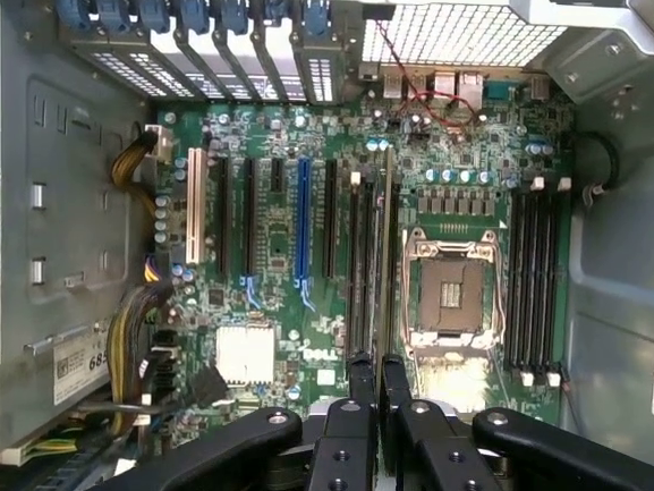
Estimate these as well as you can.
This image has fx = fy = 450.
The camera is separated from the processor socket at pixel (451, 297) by 343 mm.
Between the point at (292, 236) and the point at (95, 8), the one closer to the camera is the point at (95, 8).
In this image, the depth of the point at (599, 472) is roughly 79 mm.
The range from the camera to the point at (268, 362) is 343 mm.
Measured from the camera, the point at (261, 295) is 349 mm away.
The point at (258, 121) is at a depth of 344 mm.
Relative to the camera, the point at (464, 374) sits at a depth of 346 mm.
